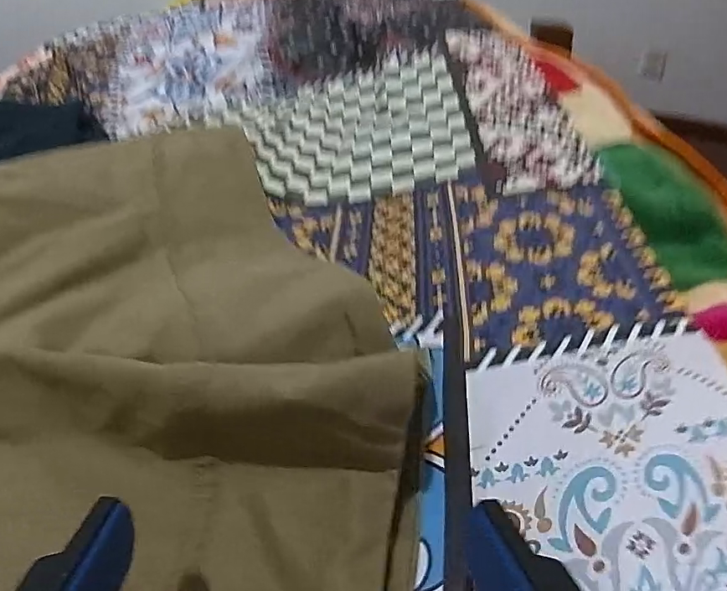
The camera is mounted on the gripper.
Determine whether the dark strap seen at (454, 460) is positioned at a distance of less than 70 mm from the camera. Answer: No.
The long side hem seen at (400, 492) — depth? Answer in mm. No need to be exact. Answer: 152
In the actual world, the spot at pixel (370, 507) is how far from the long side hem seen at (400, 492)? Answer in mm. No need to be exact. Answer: 13
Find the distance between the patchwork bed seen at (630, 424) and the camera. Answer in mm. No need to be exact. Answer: 151
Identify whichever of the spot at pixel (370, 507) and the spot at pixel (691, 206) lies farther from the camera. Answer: spot at pixel (691, 206)
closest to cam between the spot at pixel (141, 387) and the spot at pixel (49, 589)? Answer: spot at pixel (49, 589)
